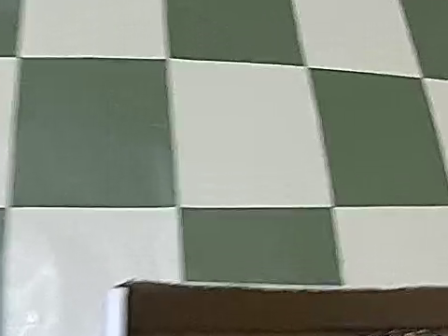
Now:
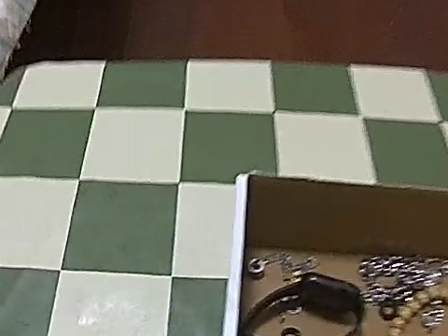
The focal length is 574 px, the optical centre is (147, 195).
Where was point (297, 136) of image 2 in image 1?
[204, 103]
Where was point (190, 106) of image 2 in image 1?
[29, 52]
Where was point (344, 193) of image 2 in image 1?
[306, 295]
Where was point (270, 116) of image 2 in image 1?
[160, 66]
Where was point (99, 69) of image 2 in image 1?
out of view
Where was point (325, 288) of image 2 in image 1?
out of view
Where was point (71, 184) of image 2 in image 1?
out of view
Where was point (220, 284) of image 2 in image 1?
out of view
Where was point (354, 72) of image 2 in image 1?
out of view
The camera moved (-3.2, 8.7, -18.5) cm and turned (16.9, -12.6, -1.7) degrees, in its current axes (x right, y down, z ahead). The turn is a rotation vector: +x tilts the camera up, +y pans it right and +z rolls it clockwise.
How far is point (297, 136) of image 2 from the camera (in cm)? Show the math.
Match in image 1: (204, 103)
Lens distortion: small
Corrected for the turn = (204, 103) rotated by (-16.9, 12.6, 1.7) degrees = (337, 278)
Shift in y = 278 - 136 = 142 px
Pixels from centre = 278 - 195 = 83 px
Depth = (focal length * move down - pixels from centre * move ahead) / shift = (574 * 8.7 - 83 * (-18.5)) / 142 = (4993.8 - (-1535.5)) / 142 = 6529.3 / 142 = 46.0 cm
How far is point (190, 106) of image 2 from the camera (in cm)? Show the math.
Match in image 1: (29, 52)
Lens distortion: too large to triangulate
Depth ~ 48.2 cm
